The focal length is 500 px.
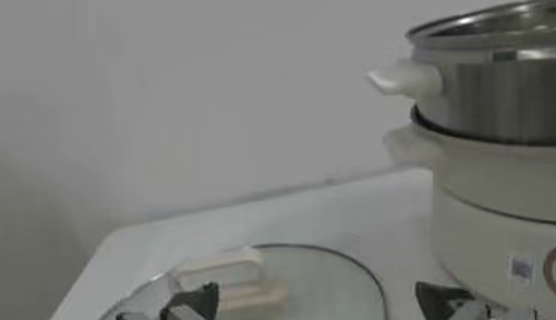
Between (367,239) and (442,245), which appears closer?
(442,245)

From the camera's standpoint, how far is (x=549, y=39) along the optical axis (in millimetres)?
292

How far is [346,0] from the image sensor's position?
67.8 centimetres

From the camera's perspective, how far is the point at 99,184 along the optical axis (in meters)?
0.751

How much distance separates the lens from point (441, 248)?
0.437 m

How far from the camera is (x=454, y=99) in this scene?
360 millimetres

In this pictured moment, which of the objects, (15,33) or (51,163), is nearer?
(15,33)

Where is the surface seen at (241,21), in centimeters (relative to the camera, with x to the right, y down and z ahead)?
(-5.0, -18.8, 68.6)

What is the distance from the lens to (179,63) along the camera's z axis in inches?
27.67

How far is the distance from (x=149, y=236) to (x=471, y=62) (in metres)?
0.507

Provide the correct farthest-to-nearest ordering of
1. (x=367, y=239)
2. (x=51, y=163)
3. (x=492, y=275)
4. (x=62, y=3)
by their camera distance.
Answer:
(x=51, y=163) → (x=62, y=3) → (x=367, y=239) → (x=492, y=275)

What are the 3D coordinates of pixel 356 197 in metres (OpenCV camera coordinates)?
(0.108, 0.052, 0.679)

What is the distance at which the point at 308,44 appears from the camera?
2.281ft

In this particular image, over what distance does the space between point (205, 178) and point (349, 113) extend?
9.25 inches

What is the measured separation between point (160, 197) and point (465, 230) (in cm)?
49.5

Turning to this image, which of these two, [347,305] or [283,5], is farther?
[283,5]

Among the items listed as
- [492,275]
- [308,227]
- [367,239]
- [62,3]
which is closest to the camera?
[492,275]

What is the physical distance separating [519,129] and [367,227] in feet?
0.938

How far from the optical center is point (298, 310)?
449mm

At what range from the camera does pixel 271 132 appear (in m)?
0.731

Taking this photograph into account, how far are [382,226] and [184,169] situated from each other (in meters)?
0.317

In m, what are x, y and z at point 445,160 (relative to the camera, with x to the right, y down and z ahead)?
(0.130, 0.000, 0.381)

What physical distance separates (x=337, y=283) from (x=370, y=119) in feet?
1.030
